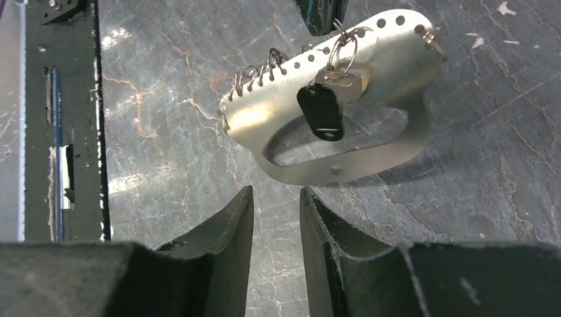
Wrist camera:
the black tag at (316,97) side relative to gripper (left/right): right
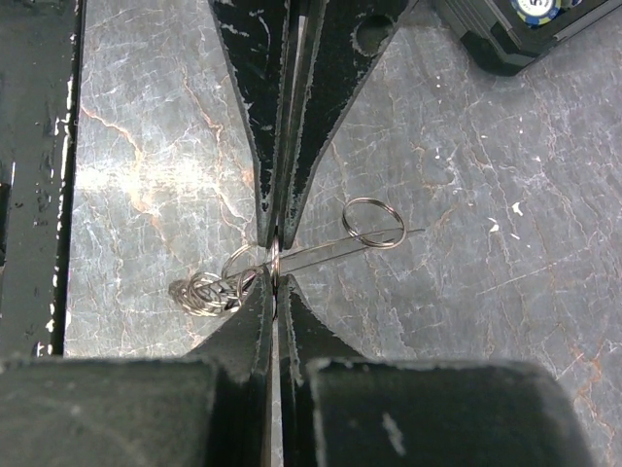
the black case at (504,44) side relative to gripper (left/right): right
